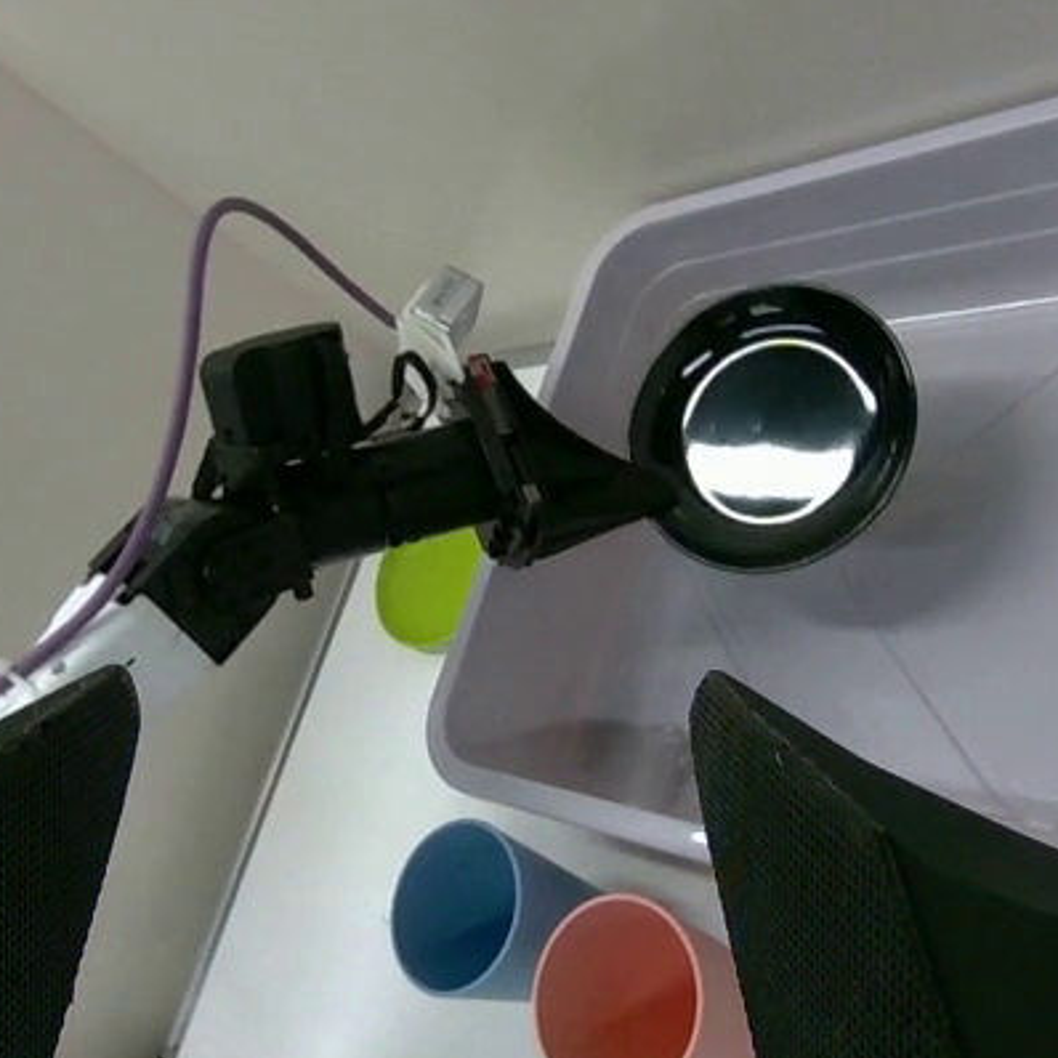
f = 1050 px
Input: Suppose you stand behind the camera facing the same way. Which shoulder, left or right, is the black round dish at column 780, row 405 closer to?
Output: Right
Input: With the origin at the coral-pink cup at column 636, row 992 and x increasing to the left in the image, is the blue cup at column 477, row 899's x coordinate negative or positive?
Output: Positive
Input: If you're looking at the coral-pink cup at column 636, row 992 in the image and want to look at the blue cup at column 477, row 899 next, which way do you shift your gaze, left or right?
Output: Left
